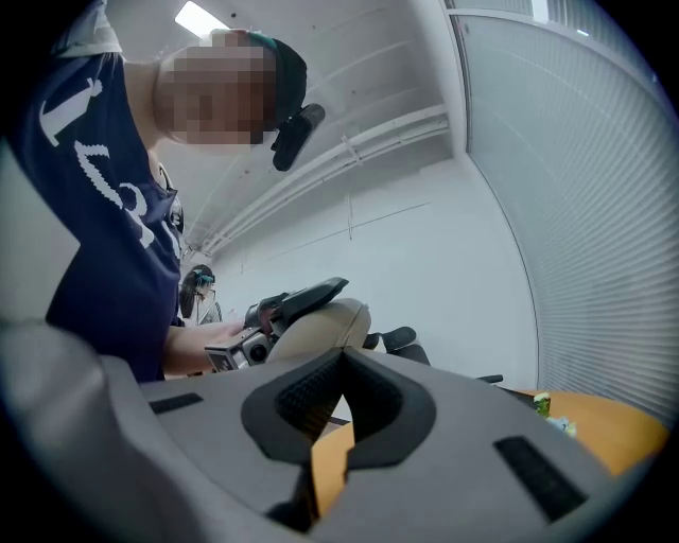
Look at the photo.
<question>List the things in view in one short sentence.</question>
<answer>A person in a navy shirt and cap, a gripper, a small camera, a beige rounded object, an orange-yellow table and a ribbed translucent panel are in view.</answer>
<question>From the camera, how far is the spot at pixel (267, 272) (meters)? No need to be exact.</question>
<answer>2.5 meters</answer>
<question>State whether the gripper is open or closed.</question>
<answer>The gripper's jaws look closed at their tips, with a gap between them further back.</answer>
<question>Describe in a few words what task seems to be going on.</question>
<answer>Handling a rounded beige object</answer>
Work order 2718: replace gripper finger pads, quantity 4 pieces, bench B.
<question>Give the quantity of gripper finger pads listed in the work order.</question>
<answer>4 pieces</answer>
